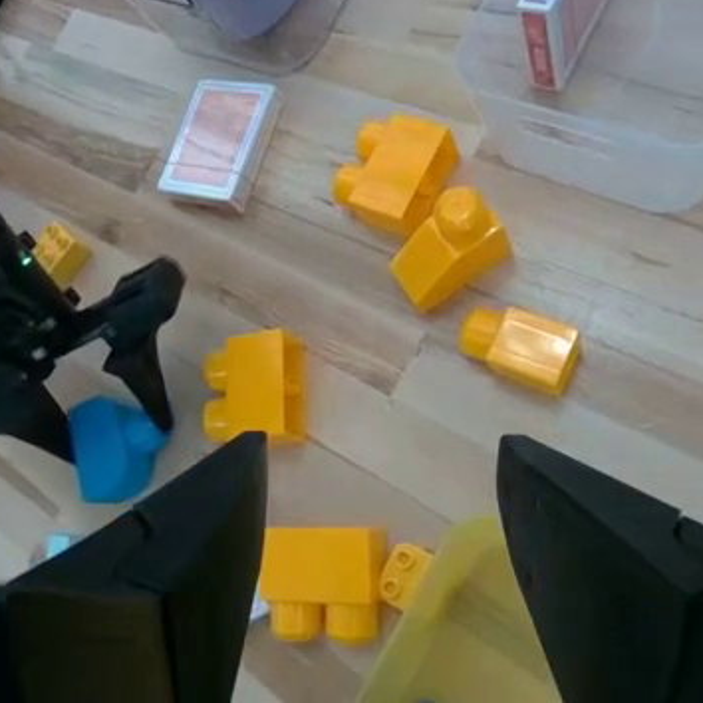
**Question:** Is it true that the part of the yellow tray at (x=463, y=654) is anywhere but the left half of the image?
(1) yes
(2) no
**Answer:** 1

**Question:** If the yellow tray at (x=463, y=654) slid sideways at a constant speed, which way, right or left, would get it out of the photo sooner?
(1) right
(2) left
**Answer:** 1

